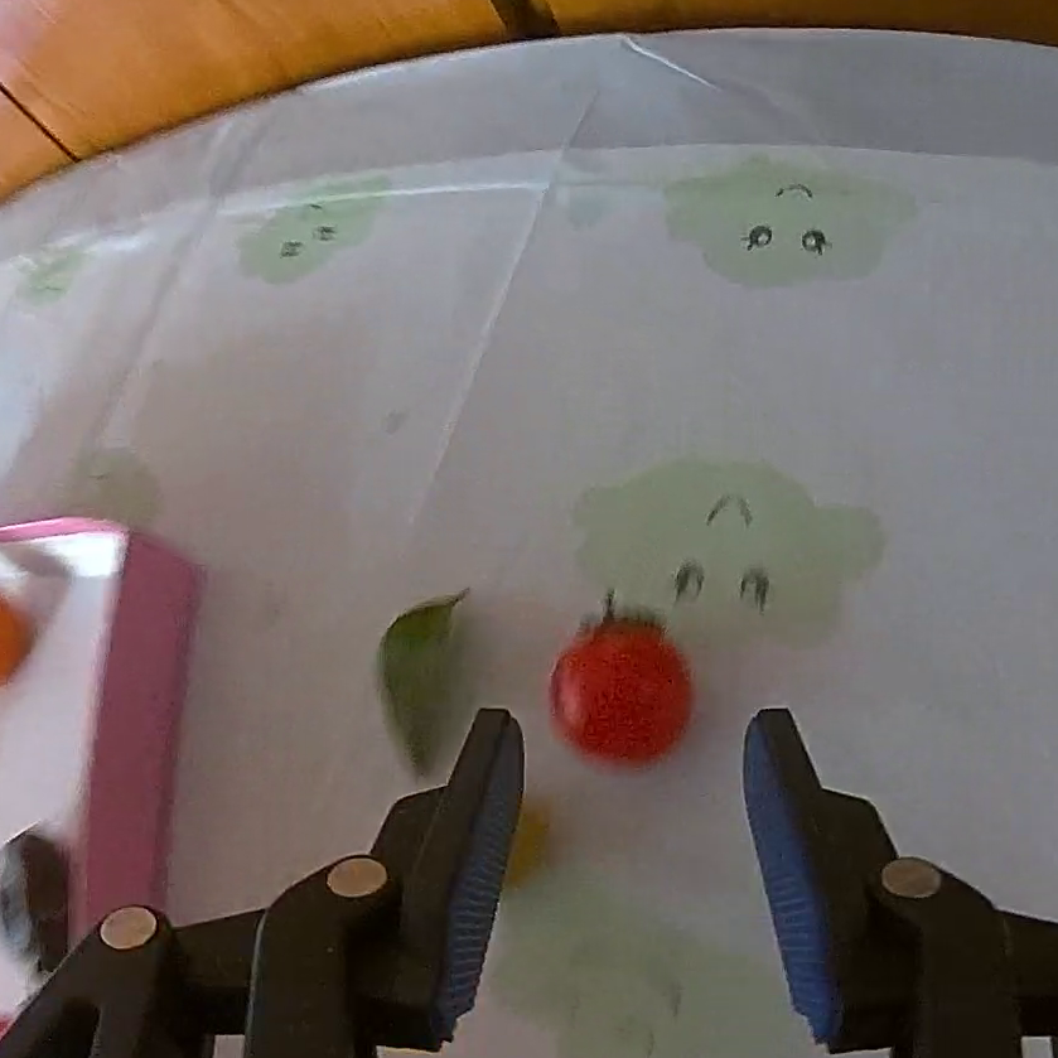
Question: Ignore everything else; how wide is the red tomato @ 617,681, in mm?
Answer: 28 millimetres.

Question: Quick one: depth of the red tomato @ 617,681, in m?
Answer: 0.146 metres.

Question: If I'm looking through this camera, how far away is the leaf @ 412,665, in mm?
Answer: 170 millimetres.

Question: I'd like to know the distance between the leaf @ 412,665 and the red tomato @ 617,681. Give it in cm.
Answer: 5.3 centimetres.

